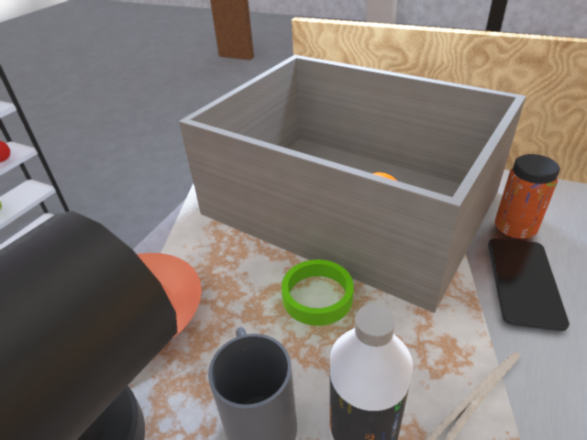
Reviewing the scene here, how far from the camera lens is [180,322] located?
54.5cm

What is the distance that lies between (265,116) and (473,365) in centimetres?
51.7

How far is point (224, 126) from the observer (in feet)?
2.30

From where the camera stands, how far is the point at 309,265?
601 mm

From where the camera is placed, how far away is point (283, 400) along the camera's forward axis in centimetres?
37.7

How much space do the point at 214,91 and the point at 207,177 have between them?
2306 millimetres

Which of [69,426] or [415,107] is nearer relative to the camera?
[69,426]

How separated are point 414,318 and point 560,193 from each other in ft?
1.25

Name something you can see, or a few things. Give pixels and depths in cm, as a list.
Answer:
- phone (526,285): 57.3 cm
- mug (251,382): 45.9 cm
- jar (526,195): 60.2 cm
- bottle (369,379): 34.0 cm

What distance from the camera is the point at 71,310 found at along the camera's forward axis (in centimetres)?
21.6

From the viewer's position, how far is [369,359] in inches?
13.31

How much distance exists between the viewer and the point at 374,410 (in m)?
0.35

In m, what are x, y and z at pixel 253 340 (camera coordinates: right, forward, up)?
(-0.037, 0.415, -0.113)

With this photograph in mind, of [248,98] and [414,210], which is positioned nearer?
[414,210]

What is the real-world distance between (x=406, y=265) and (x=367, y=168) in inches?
12.46

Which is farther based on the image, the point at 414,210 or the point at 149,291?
the point at 414,210

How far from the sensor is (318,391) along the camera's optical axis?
1.583 ft

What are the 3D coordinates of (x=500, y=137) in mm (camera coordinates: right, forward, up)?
(257, 549, 102)
